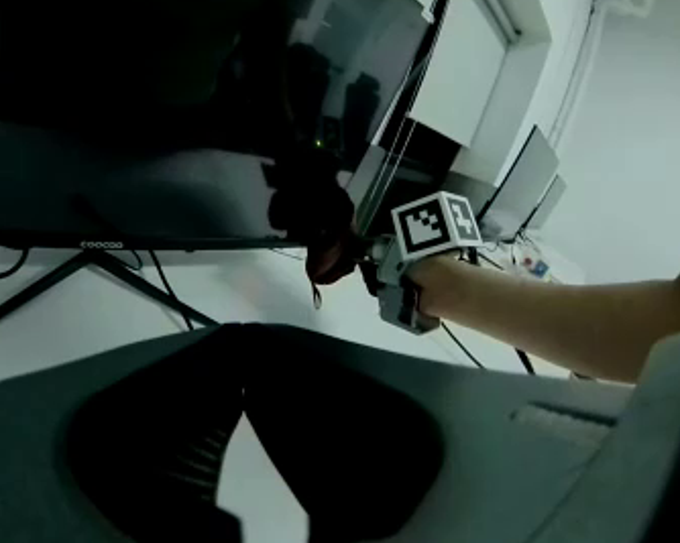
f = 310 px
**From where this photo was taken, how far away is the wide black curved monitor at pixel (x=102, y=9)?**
The depth is 11.1 centimeters.

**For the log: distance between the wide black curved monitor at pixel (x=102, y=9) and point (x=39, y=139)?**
Roughly 11.3 centimeters.

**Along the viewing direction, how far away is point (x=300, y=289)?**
I'd estimate 53.7 centimeters.

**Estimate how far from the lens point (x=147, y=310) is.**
33.8 centimeters.

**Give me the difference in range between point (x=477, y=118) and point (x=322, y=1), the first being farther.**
Close to 118.6 centimeters.

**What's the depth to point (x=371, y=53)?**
29.0 centimeters or so.

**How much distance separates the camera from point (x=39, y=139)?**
Around 14.2 centimeters.

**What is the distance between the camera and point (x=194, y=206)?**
I'd estimate 28.5 centimeters.

